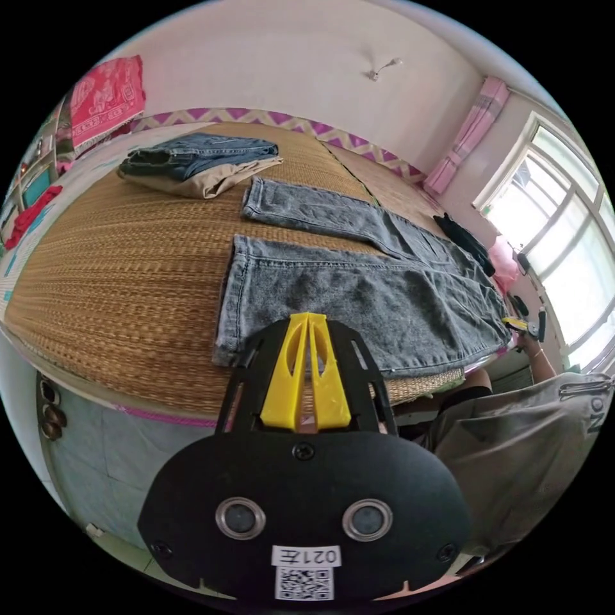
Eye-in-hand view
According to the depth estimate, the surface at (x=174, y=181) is 24.1 cm from the camera.
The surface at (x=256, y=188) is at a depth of 34.1 cm.
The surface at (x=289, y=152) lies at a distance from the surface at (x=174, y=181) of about 68.5 cm.
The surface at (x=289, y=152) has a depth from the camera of 66.3 cm.
